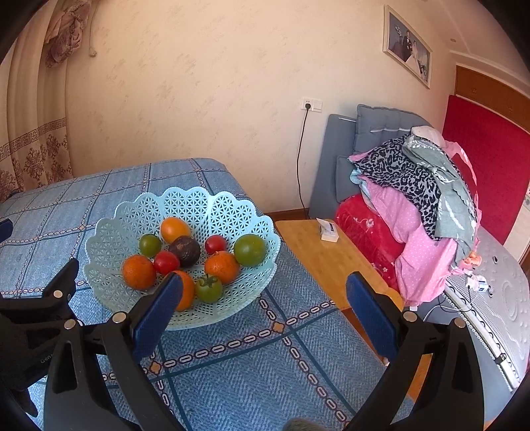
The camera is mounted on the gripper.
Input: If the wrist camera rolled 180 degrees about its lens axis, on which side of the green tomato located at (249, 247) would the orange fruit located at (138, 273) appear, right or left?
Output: right
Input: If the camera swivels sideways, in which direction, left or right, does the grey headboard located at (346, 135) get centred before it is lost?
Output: right
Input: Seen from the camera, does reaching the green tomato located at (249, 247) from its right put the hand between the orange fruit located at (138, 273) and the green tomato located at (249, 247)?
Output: no
